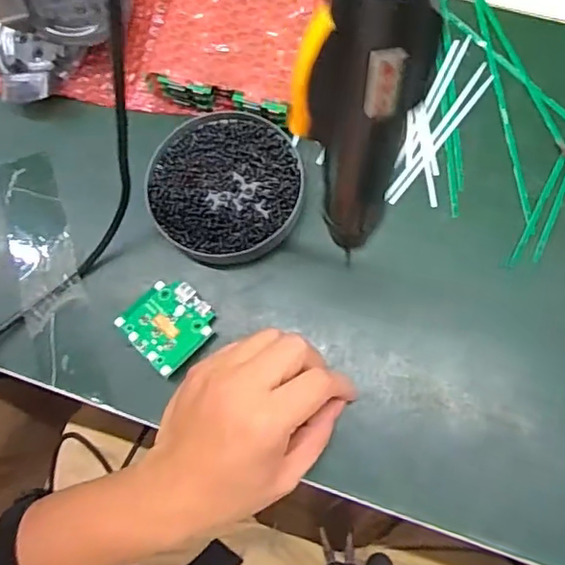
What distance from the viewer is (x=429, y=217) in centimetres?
41.8

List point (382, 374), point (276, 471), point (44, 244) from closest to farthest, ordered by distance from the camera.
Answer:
point (276, 471), point (382, 374), point (44, 244)

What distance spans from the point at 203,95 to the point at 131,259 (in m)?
0.135

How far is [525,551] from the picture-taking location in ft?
1.175

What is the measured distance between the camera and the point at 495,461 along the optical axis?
1.228ft

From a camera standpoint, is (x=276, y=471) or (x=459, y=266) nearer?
(x=276, y=471)

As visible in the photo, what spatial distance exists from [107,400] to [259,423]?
0.138 m

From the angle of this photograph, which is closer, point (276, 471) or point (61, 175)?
point (276, 471)

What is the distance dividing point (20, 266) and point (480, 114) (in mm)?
366

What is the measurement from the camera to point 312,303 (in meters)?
0.409

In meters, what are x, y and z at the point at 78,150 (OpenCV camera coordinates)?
(-0.159, -0.103, 0.450)

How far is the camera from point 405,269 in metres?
0.409

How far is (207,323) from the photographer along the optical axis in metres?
0.406

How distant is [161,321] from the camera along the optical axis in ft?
1.347

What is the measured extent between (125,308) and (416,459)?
0.224 meters

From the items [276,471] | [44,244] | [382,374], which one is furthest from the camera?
[44,244]

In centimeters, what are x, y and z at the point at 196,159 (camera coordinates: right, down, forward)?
(-6.4, -9.2, 43.0)

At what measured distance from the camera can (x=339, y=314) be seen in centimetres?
40.6

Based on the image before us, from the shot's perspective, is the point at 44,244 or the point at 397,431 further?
the point at 44,244

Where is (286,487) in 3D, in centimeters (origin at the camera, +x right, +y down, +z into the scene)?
(0.3, 12.3, 35.9)

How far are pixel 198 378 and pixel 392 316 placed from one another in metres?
0.139

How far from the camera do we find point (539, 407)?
37.9 centimetres

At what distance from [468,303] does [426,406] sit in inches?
3.06
